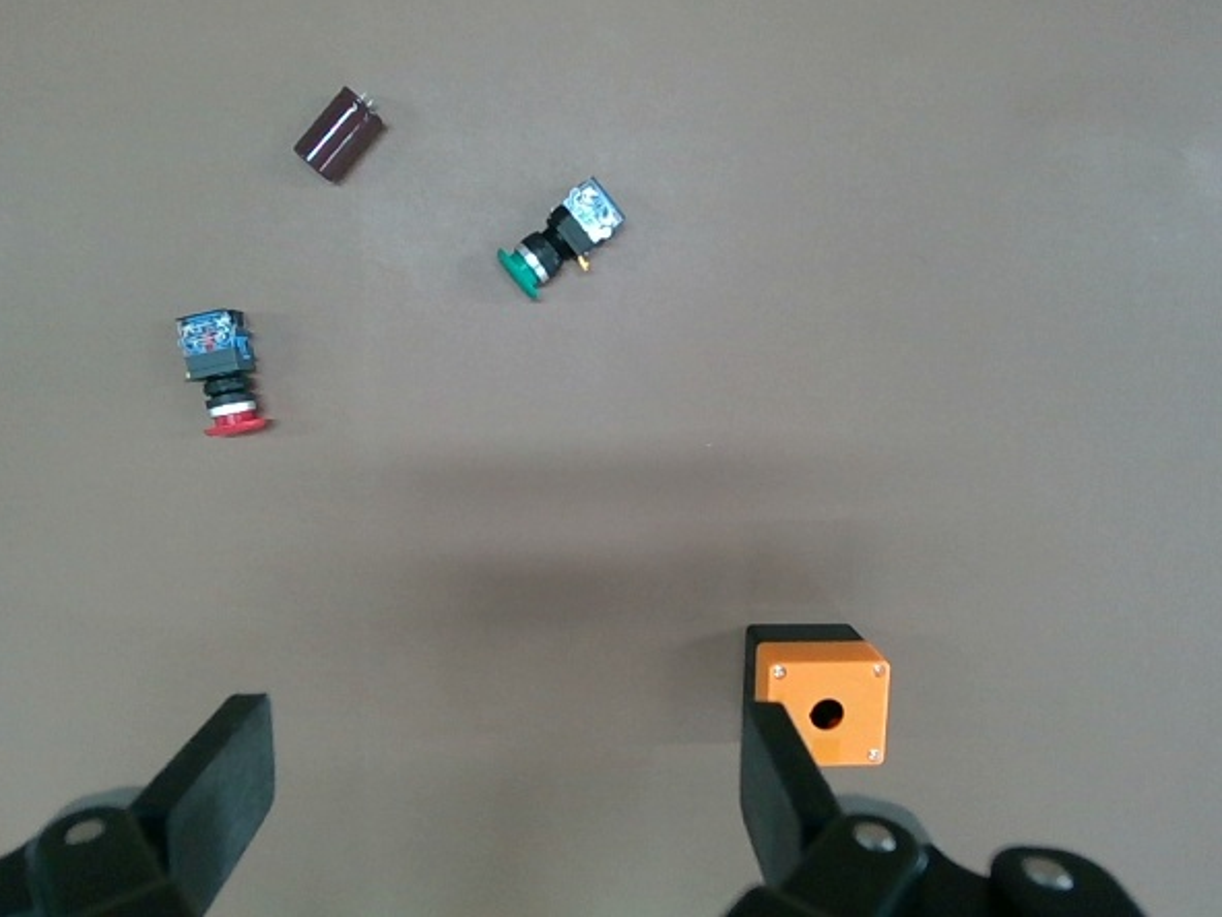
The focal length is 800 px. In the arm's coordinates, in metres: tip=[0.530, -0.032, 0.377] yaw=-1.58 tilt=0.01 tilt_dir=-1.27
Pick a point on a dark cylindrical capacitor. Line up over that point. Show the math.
Dark cylindrical capacitor: at (347, 127)
Going straight down, the gripper lands at: (541, 449)
Error right in the picture ≈ -0.115 m
Error up in the picture ≈ 0.205 m
Picture right, in the arm's axes = (cos(yaw), sin(yaw)) = (cos(-1.58), sin(-1.58)) = (-0.009, -1.000)
Picture up, in the arm's axes = (-sin(yaw), cos(yaw)) = (1.000, -0.009)
Move = error right × picture right + error up × picture up = -0.115 × (-0.009, -1.000) + 0.205 × (1.000, -0.009) = (0.206, 0.113) m
Goal = tip + move = (0.530, -0.032) + (0.206, 0.113) = (0.736, 0.081) m
Distance to move = √(0.206² + 0.113²) = 0.235 m
Lined up before the move (within 0.02 m)? 0.235 ≥ 0.02, so no
